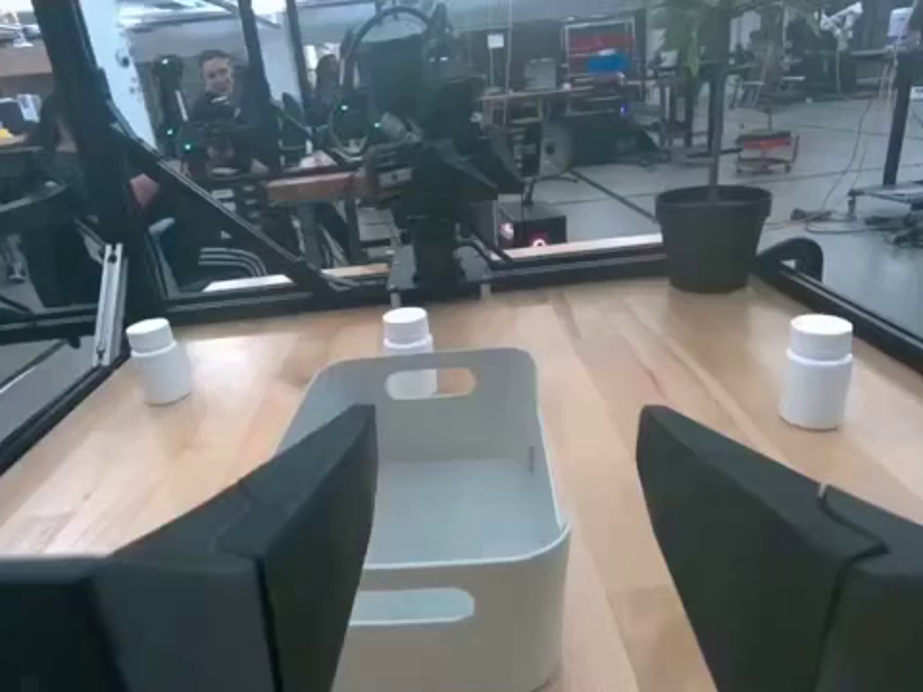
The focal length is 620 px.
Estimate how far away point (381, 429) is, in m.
0.422
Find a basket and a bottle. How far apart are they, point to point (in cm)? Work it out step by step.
Basket: pixel (441, 541), depth ≈ 36.1 cm
Bottle: pixel (818, 368), depth ≈ 40.6 cm
Offset across the image ≈ 26.5 cm
Depth offset = 40.6 − 36.1 = 4.5 cm
Distance = √(offset across the image² + depth offset²) = √(26.5² + 4.5²) = 26.9 cm
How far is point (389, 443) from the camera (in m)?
0.427
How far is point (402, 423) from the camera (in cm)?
42.4
